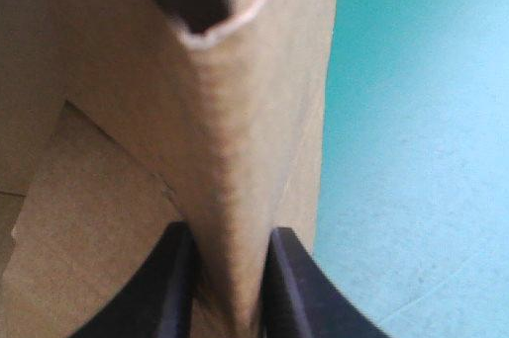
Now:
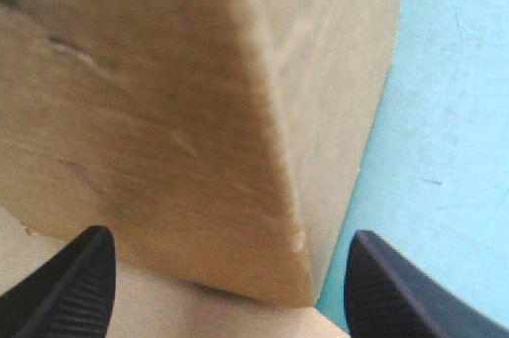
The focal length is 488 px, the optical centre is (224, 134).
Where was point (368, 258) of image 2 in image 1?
on the gripper
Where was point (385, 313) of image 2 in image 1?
on the gripper
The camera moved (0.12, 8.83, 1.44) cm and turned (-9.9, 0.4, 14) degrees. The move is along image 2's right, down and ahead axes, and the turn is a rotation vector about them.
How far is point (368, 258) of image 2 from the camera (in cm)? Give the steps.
Same point in image 1: it moves with the camera, so can't triangulate
Depth ~ 10.4 cm
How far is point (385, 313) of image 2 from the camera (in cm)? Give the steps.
Same point in image 1: it moves with the camera, so can't triangulate
Depth ~ 9.6 cm
